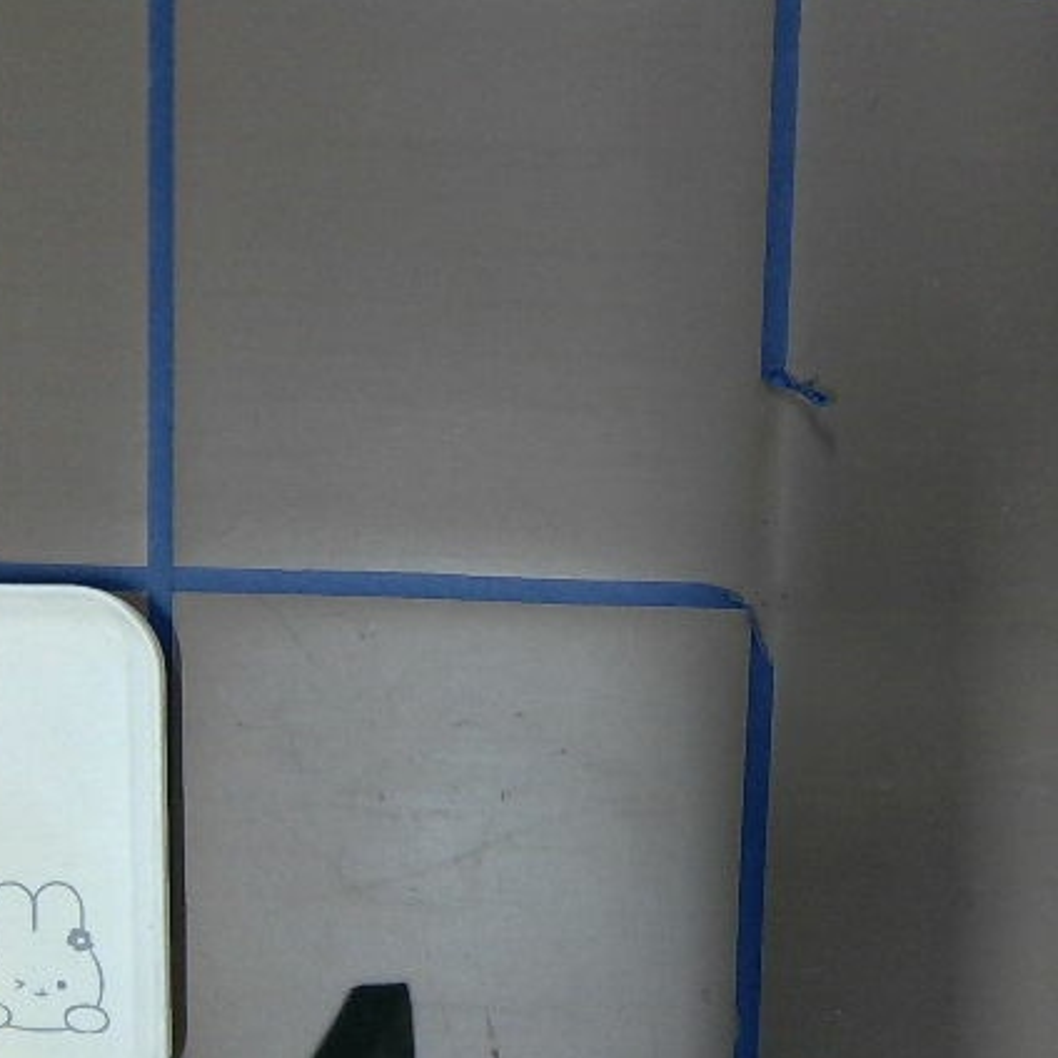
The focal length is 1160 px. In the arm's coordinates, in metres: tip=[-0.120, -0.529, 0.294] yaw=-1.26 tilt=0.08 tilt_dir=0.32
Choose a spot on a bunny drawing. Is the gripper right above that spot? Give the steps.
Bunny drawing: pixel (41, 979)
Going straight down, the gripper lands at: (726, 712)
Error right in the image ≈ -0.285 m
Error up in the image ≈ -0.105 m
Image right, in the arm's axes = (cos(yaw), sin(yaw)) = (cos(-1.26), sin(-1.26)) = (0.306, -0.952)
Image up, in the arm's axes = (-sin(yaw), cos(yaw)) = (0.952, 0.306)
Move = error right × image right + error up × image up = -0.285 × (0.306, -0.952) + (-0.105) × (0.952, 0.306) = (-0.187, 0.239) m
Goal = tip + move = (-0.120, -0.529) + (-0.187, 0.239) = (-0.307, -0.290) m
Distance to move = √((-0.187)² + 0.239²) = 0.303 m
Lined up (within 0.02 m)? 0.303 ≥ 0.02, so no
